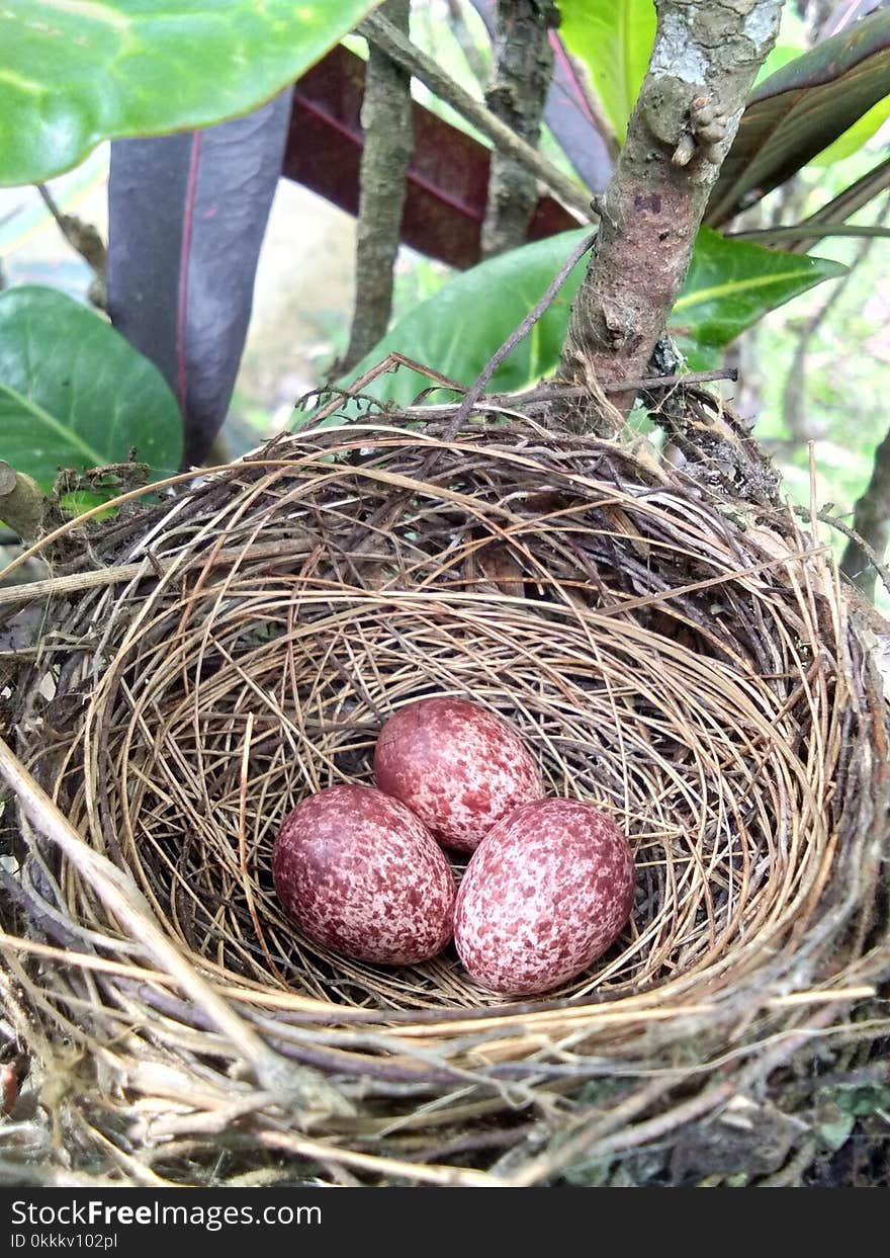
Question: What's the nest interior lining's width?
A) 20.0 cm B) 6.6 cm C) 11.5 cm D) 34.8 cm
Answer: B) 6.6 cm

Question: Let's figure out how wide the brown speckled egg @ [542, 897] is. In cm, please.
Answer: 1.7 cm.

